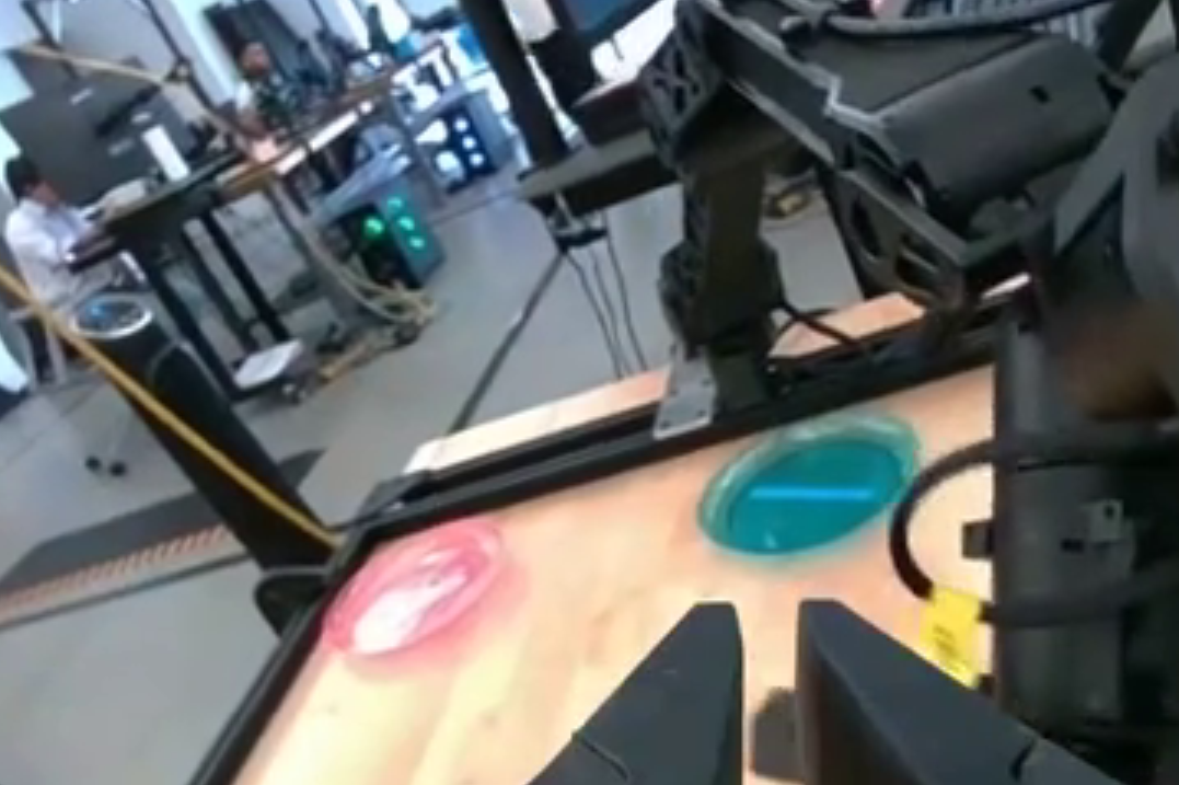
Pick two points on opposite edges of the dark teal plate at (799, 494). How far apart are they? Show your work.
True size ≈ 15.9 cm
Edge pixels: (711, 536), (914, 435)
Apparent size = √((914 - 711)² + (536 - 435)²) = 227 px
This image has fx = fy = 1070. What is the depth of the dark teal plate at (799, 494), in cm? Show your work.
Distance from the camera = focal length × true size / apparent size = 1070 × 15.9 / 227 = 74.9 cm
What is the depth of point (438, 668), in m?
0.744
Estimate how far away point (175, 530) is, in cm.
364.8
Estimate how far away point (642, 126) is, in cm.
127.6
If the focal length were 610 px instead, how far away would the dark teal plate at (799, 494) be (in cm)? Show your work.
Distance from the camera = focal length × true size / apparent size = 610 × 15.9 / 227 = 42.7 cm
